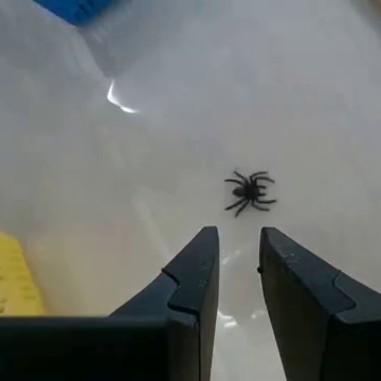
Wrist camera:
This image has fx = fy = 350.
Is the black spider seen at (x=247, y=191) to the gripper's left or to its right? Easy: right.
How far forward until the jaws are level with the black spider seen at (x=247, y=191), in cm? That'd be 11.0 centimetres.
